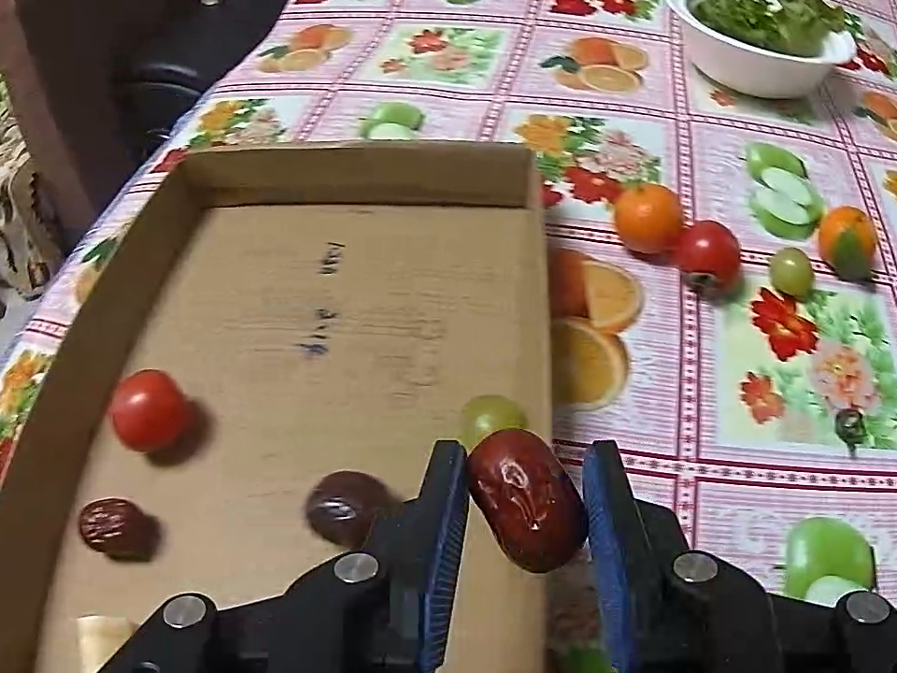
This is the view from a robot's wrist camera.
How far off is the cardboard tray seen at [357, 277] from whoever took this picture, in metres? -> Depth: 0.265 m.
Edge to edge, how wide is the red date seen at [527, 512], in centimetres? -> 1.9 cm
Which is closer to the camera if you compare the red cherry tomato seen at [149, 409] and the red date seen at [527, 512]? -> The red date is in front.
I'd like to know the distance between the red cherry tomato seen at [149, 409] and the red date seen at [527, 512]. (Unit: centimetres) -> Just about 16.5 cm.
